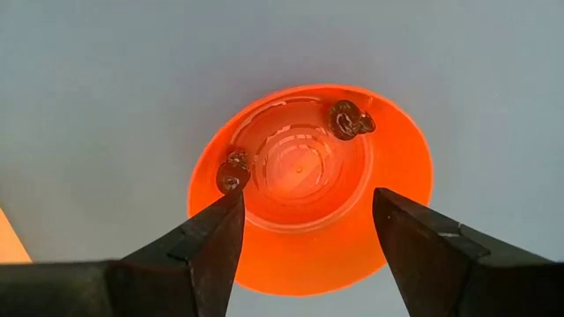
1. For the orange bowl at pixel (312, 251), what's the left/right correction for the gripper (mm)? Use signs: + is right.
9
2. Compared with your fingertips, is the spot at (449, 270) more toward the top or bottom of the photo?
bottom
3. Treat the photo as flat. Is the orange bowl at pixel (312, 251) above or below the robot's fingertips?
below
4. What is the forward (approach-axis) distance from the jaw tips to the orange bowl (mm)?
51
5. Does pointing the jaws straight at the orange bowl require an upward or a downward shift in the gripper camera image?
down
